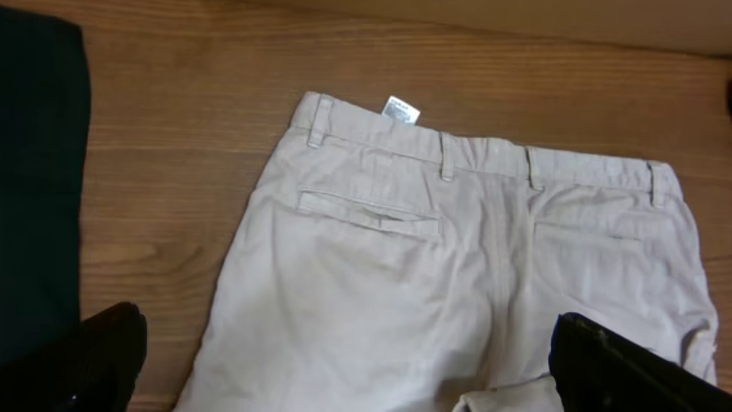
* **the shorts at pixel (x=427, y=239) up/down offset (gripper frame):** down by 17.3cm
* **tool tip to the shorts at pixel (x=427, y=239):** 34.5cm
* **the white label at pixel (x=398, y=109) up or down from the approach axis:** down
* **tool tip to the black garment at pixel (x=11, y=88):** 42.1cm
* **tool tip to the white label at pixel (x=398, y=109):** 38.0cm
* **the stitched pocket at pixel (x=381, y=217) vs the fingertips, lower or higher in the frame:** higher
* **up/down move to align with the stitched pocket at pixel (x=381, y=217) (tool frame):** down by 15.1cm
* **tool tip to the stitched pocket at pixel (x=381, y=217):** 33.2cm
